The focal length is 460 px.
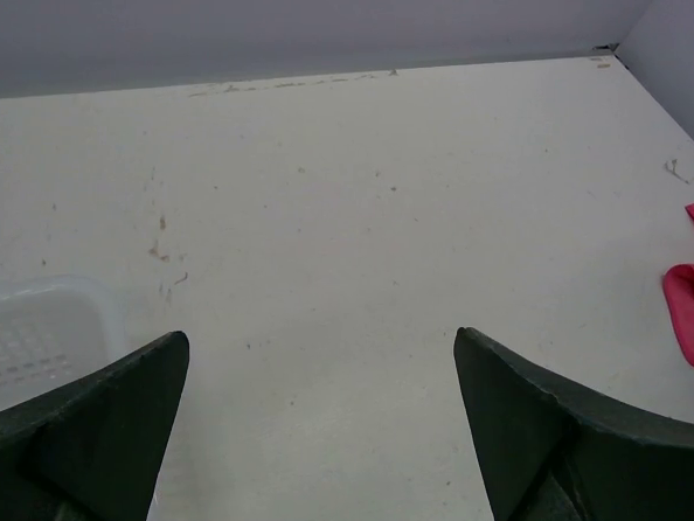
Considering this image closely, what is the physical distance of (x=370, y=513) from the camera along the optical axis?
0.350m

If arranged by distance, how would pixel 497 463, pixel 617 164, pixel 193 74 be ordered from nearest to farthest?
pixel 497 463 → pixel 193 74 → pixel 617 164

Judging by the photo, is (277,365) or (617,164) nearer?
(277,365)

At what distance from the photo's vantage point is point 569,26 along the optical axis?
758 mm

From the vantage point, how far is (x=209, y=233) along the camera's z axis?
0.454 meters

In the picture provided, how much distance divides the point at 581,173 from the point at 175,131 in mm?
521

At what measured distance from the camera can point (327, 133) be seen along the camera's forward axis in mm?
558

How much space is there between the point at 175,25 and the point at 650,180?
65.6 centimetres

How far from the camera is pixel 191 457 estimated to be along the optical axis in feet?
1.137

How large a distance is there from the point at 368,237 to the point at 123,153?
0.277 m

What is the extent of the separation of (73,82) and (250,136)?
0.224 metres

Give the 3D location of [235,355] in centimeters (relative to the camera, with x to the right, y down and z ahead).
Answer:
(-9.7, 8.3, 39.4)

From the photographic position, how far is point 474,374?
5.05 inches

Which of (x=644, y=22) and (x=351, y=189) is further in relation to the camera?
(x=644, y=22)

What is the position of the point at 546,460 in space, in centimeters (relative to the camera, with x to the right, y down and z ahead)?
(3.8, 3.8, 8.5)

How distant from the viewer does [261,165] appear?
1.680 ft

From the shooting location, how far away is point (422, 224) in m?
0.511

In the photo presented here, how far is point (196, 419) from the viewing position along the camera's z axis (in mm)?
361

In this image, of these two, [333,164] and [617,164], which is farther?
[617,164]

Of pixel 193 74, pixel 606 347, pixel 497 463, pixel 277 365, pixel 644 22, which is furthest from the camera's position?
pixel 644 22

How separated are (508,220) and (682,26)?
0.540 metres

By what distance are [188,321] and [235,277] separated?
0.196 ft

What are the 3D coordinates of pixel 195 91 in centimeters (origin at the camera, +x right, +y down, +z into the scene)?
(-18.5, -20.6, 55.3)
